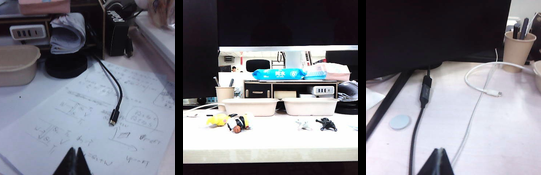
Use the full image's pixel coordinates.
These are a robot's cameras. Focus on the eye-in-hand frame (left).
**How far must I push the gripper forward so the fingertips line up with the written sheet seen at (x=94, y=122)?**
13.8 centimetres

